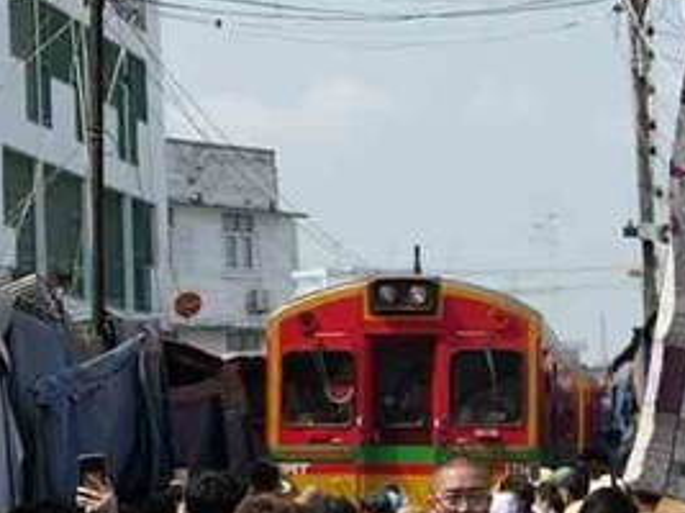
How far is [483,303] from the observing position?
68.4 feet

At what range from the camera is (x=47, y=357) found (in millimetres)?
13696

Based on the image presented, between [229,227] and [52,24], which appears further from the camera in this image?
[229,227]

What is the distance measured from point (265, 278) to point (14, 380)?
53538mm

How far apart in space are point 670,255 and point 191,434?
15938 millimetres

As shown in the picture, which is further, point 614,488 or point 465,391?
point 465,391

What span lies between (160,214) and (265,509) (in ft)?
125

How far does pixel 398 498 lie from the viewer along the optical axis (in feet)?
55.0

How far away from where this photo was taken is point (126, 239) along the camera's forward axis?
4303 centimetres

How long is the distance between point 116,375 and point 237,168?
50916 millimetres

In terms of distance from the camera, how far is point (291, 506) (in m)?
8.33

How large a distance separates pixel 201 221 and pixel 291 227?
4973mm

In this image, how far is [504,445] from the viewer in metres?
20.8

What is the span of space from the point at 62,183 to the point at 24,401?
2809cm

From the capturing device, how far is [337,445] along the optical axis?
68.5ft

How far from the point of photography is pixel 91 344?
1884cm

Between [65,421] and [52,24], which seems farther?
[52,24]

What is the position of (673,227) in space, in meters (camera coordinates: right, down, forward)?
(0.63, -0.06, 4.53)

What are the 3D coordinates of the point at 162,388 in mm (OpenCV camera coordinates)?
(-1338, 984, 17522)

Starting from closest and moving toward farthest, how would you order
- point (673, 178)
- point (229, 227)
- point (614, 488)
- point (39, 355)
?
point (673, 178), point (614, 488), point (39, 355), point (229, 227)

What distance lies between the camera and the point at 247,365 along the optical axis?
74.5 ft

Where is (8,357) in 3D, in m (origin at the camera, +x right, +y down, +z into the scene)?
(-1.77, 0.54, 12.45)

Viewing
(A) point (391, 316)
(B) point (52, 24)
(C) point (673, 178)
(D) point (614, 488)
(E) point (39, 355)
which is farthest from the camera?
(B) point (52, 24)
